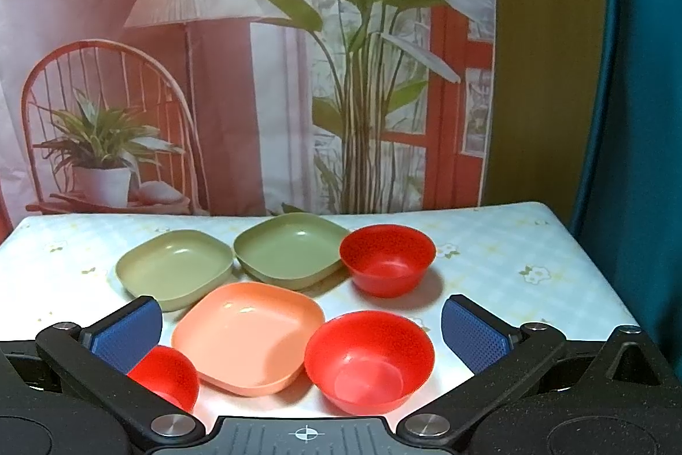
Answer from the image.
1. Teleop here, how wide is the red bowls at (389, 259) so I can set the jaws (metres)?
0.113 metres
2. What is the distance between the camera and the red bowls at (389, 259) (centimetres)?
55.9 centimetres
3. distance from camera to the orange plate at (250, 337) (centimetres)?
45.9 centimetres
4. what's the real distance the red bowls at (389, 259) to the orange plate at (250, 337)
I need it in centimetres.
21.1 centimetres
